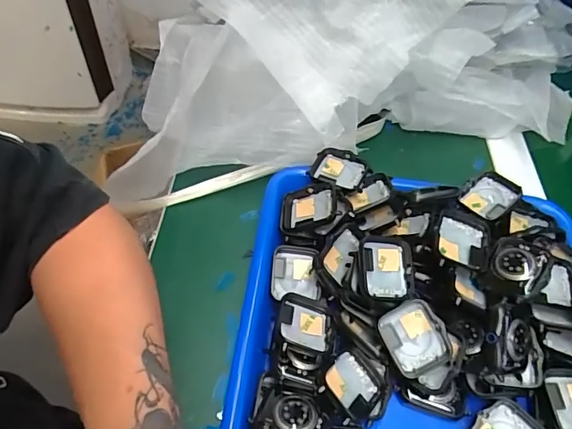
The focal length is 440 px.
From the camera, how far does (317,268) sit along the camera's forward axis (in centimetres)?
30.5

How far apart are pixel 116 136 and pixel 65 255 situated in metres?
1.299

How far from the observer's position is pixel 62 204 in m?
0.286

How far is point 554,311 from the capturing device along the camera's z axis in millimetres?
287

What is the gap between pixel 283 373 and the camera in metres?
0.271

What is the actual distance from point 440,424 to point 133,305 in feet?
0.673

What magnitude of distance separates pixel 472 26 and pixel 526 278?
0.715 feet

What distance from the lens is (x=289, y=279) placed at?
32.4cm

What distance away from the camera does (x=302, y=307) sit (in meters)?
0.305

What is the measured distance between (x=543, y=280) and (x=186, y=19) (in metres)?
0.358

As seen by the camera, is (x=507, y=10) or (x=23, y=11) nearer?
(x=507, y=10)

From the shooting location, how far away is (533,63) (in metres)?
0.403

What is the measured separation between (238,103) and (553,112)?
0.305 meters

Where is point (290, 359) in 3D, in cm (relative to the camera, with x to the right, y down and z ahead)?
(0.3, 9.1, 27.8)

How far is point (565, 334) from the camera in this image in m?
0.290

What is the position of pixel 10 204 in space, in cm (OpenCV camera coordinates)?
(-16.4, -0.6, 26.0)

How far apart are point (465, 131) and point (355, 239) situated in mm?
215

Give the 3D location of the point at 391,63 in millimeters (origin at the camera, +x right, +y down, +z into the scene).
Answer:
(82, -117, 341)

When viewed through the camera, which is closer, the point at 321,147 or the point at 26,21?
the point at 321,147

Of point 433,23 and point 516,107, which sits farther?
point 516,107

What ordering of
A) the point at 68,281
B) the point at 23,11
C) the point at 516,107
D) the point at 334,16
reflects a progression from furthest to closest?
the point at 23,11 → the point at 516,107 → the point at 334,16 → the point at 68,281

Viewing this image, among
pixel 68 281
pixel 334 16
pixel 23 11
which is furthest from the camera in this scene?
pixel 23 11

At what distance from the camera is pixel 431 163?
1.417ft
